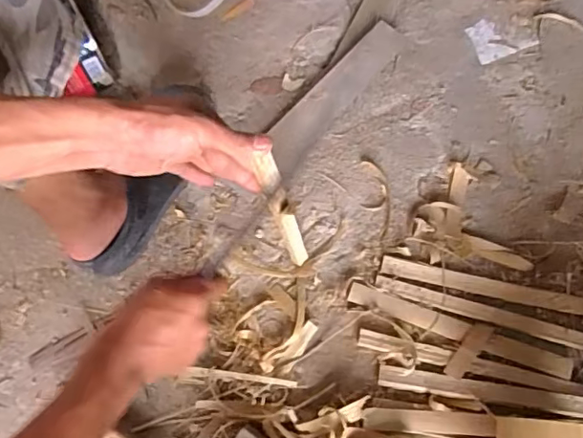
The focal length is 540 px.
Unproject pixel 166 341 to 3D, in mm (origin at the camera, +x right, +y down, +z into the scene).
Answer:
(-107, 105, 462)

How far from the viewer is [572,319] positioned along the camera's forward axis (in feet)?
2.153

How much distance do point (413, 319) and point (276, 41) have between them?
0.447m

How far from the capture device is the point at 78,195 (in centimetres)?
60.2

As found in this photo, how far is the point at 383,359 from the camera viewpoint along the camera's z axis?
0.639 m

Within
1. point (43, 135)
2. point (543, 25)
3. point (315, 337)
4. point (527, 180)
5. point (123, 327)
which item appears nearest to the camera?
point (43, 135)

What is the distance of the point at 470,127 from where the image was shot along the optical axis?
2.483 feet

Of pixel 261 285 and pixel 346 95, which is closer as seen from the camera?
pixel 261 285

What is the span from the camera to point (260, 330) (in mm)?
675

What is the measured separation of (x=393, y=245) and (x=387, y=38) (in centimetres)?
31.1

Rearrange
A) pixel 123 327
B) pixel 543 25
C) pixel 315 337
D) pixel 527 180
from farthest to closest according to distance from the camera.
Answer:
1. pixel 543 25
2. pixel 527 180
3. pixel 315 337
4. pixel 123 327

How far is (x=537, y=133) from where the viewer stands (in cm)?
75.8

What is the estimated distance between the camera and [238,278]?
0.692 metres

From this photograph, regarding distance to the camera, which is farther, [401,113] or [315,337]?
[401,113]

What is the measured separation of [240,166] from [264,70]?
1.163 feet

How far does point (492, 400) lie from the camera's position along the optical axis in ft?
2.029

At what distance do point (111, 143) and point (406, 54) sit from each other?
523mm

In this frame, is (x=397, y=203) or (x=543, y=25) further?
(x=543, y=25)

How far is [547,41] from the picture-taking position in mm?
805

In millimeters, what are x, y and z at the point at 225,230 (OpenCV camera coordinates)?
(-87, 16, 713)

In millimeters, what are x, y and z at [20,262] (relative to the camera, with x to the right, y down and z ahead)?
(-364, 59, 729)

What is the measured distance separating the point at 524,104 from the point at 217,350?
0.545 metres

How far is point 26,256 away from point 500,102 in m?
0.691
